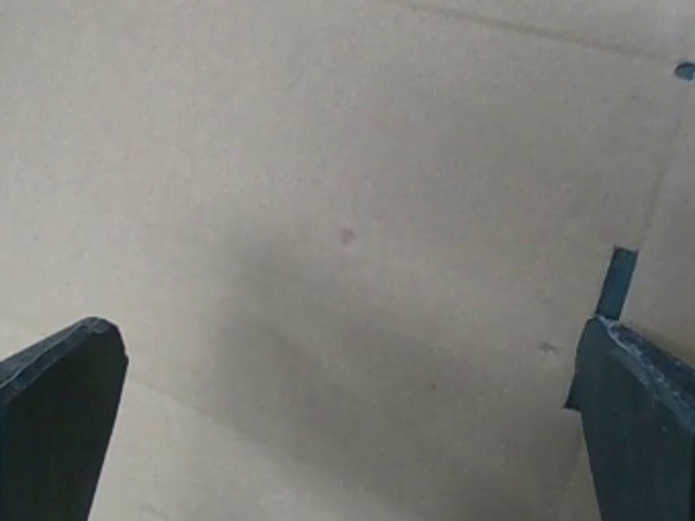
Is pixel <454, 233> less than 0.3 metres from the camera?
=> Yes.
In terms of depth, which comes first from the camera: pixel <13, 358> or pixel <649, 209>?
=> pixel <13, 358>
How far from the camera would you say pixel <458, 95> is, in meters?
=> 0.163
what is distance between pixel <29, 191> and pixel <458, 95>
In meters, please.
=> 0.111
